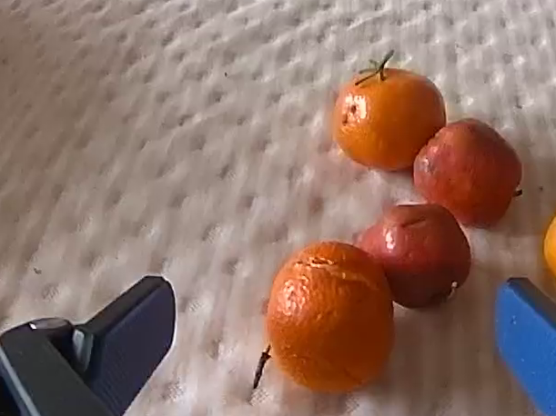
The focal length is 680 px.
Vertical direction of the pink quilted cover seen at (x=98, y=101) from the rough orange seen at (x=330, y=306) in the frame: up
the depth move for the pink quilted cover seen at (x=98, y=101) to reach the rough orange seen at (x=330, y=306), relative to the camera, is closer
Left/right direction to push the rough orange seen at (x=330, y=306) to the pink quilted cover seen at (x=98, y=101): left.
